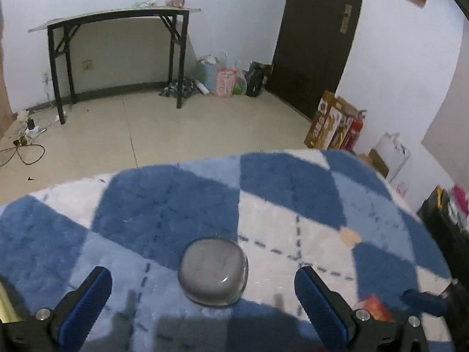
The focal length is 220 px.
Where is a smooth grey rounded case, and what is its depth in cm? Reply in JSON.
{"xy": [213, 276], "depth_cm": 13.8}
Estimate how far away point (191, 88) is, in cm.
158.3
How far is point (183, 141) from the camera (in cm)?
115.3
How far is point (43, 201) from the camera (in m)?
0.18
